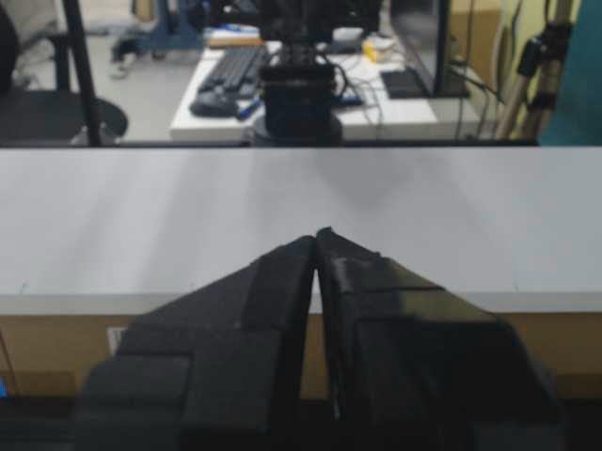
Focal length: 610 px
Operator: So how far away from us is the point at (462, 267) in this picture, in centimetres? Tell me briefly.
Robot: I'd say 41.4 centimeters.
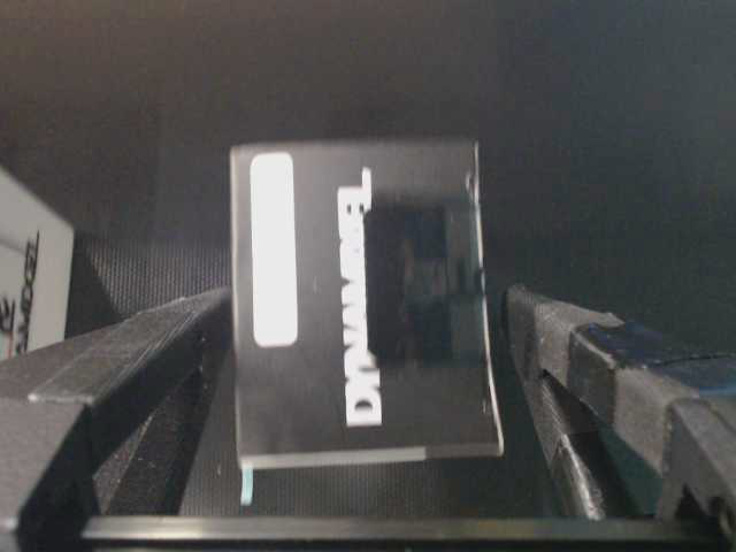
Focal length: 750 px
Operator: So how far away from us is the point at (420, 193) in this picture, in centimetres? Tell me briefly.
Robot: I'd say 14.9 centimeters.
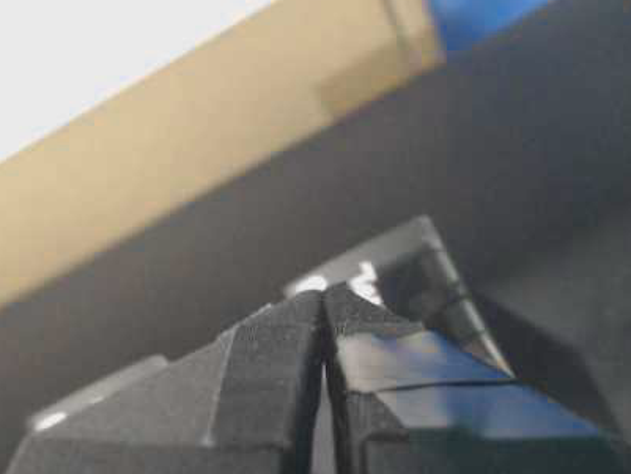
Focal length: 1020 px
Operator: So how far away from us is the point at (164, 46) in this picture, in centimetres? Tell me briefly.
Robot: I'd say 34.5 centimeters.
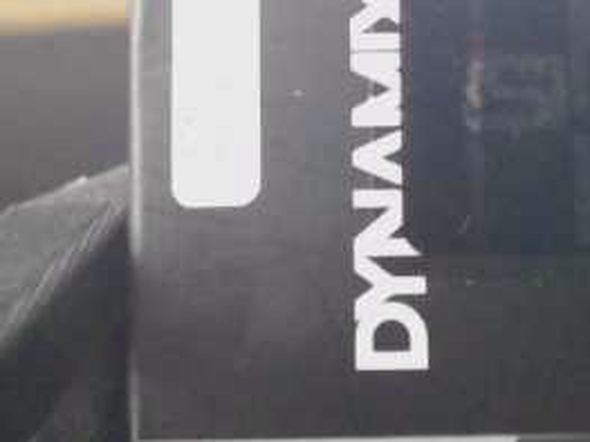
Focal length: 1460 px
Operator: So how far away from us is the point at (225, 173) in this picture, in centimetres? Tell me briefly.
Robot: I'd say 13.0 centimeters.
